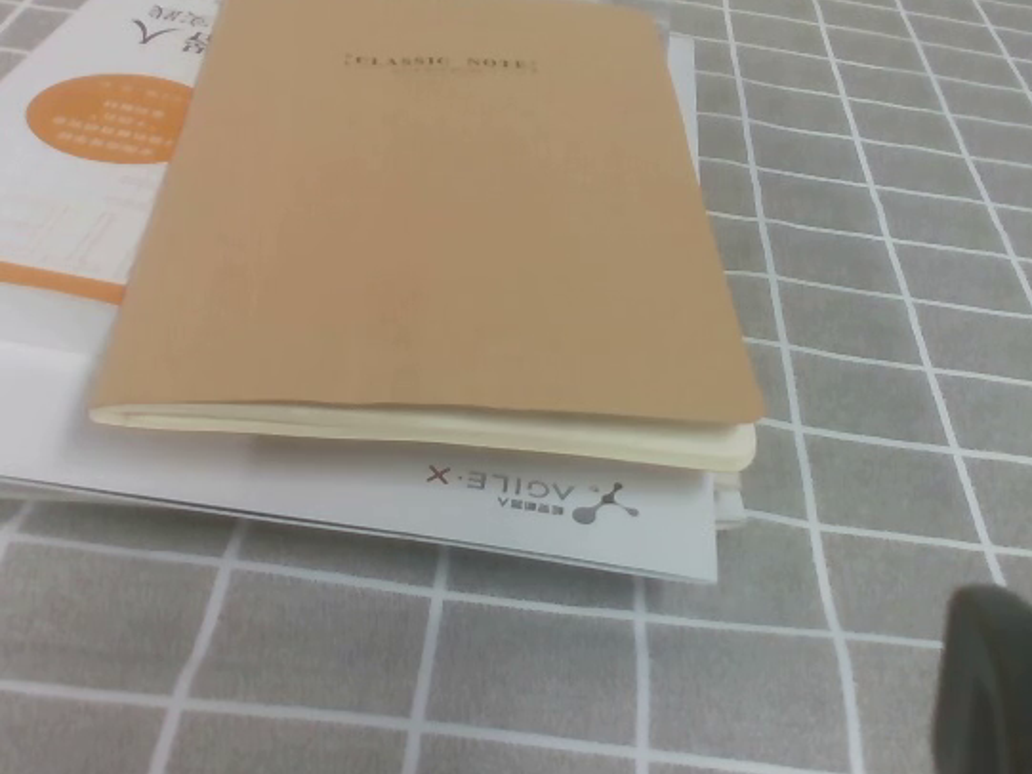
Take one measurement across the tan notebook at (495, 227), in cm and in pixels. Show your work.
Physical size ~ 13.9 cm
Endpoints: (159, 195), (715, 248)
Size in pixels = sqrt((715 - 159)**2 + (248 - 195)**2) = 559 px
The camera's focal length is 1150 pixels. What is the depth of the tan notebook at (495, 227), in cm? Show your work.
Depth = focal length * physical size / size in pixels = 1150 * 13.9 / 559 = 28.6 cm
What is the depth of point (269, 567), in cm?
26.6
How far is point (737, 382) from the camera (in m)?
0.259
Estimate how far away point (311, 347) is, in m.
0.248
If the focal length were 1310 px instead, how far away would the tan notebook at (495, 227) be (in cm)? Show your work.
Depth = focal length * physical size / size in pixels = 1310 * 13.9 / 559 = 32.6 cm
